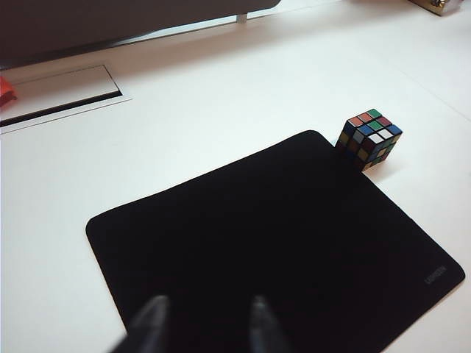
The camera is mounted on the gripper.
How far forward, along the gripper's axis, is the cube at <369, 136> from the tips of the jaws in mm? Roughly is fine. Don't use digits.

Three hundred sixty-two millimetres.

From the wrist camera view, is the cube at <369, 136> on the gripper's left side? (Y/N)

N.

